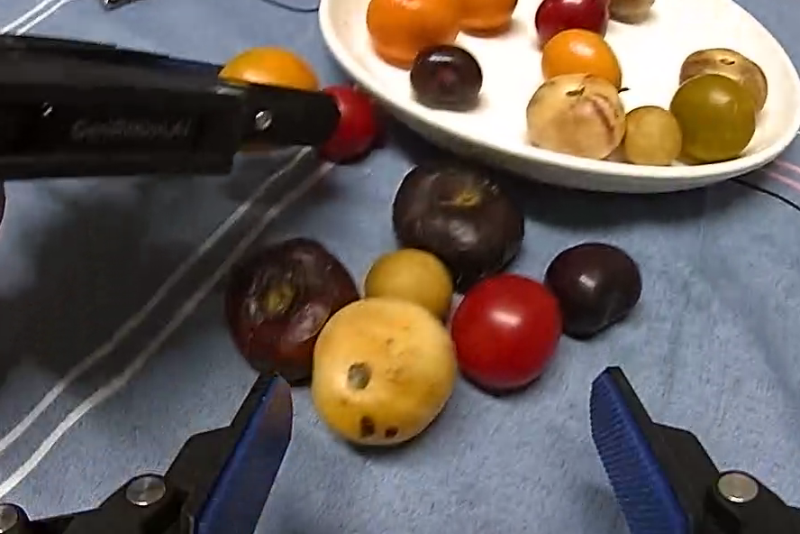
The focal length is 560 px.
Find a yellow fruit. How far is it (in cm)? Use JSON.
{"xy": [385, 363], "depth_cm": 12.6}
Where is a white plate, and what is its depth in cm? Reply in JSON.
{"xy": [689, 21], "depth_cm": 31.1}
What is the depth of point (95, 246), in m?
0.184
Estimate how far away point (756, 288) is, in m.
0.187
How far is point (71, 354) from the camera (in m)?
0.152
